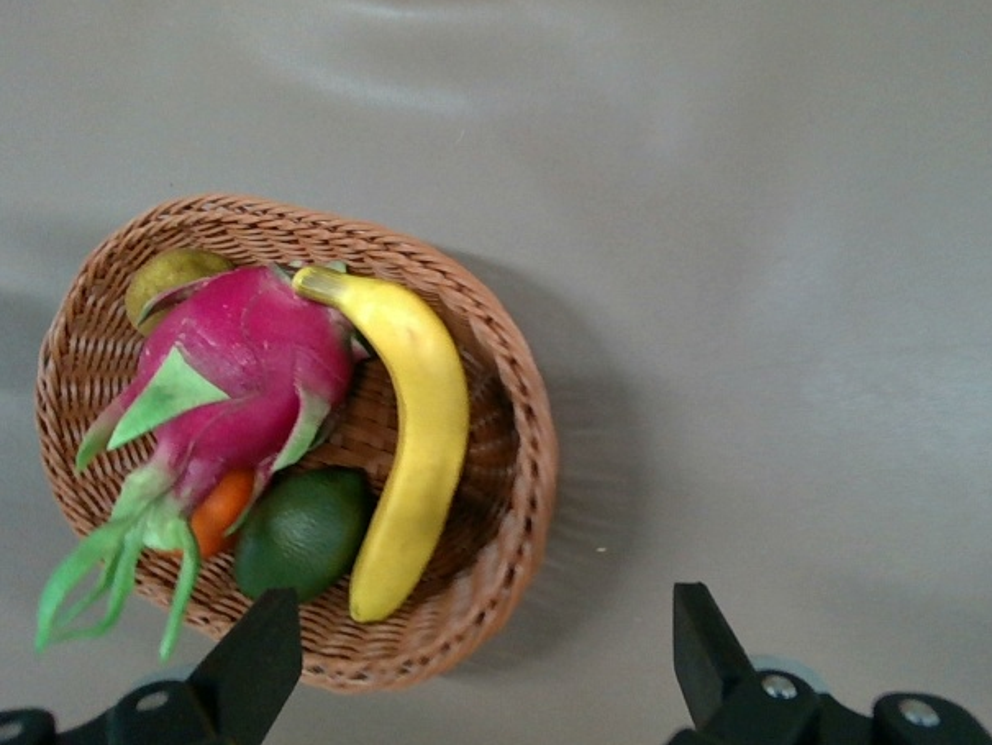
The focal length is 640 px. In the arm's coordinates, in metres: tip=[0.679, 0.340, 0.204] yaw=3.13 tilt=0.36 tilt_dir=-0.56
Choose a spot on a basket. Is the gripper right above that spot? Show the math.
Basket: pixel (220, 225)
Spot straight below the gripper: (619, 496)
Gap right in the image ≈ -0.220 m
Gap up in the image ≈ 0.160 m
Image right, in the arm's axes = (cos(yaw), sin(yaw)) = (cos(3.13), sin(3.13)) = (-1.000, 0.012)
Image up, in the arm's axes = (-sin(yaw), cos(yaw)) = (-0.012, -1.000)
Move = gap right × image right + gap up × image up = -0.220 × (-1.000, 0.012) + 0.160 × (-0.012, -1.000) = (0.218, -0.163) m
Goal = tip + move = (0.679, 0.340) + (0.218, -0.163) = (0.897, 0.177) m
Distance to move = √(0.218² + (-0.163)²) = 0.272 m
Lined up (within 0.02 m)? 0.272 ≥ 0.02, so no
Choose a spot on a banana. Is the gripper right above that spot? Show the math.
Banana: pixel (405, 332)
Spot straight below the gripper: (619, 496)
Gap right in the image ≈ -0.093 m
Gap up in the image ≈ 0.089 m
Image right, in the arm's axes = (cos(yaw), sin(yaw)) = (cos(3.13), sin(3.13)) = (-1.000, 0.012)
Image up, in the arm's axes = (-sin(yaw), cos(yaw)) = (-0.012, -1.000)
Move = gap right × image right + gap up × image up = -0.093 × (-1.000, 0.012) + 0.089 × (-0.012, -1.000) = (0.092, -0.090) m
Goal = tip + move = (0.679, 0.340) + (0.092, -0.090) = (0.771, 0.250) m
Distance to move = √(0.092² + (-0.090)²) = 0.129 m
Lined up (within 0.02 m)? 0.129 ≥ 0.02, so no
